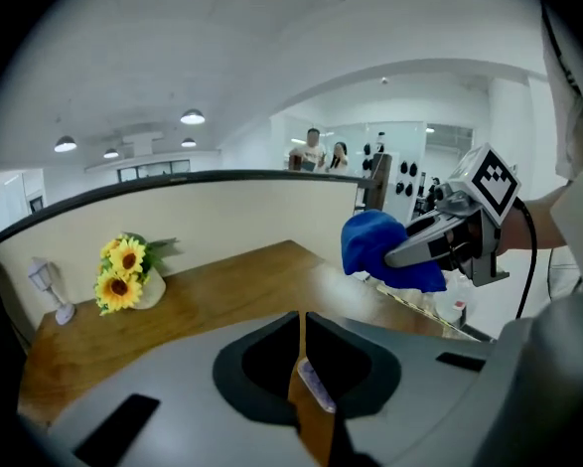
1. Which is farther out, point (x=364, y=191) or point (x=357, y=294)?
Point (x=364, y=191).
2. whats closer to the camera the cloth at (x=372, y=249) or point (x=241, y=121)
The cloth at (x=372, y=249).
3. Distance of point (x=251, y=141) from the lens (cm)?
338.5 cm.
4. What is the distance between the cloth at (x=372, y=249) and point (x=251, y=141), measured point to point (cm)?
411.8 cm.
5. what is distance between point (x=241, y=121) and point (x=178, y=176)
Give it in cm.
383.2 cm.
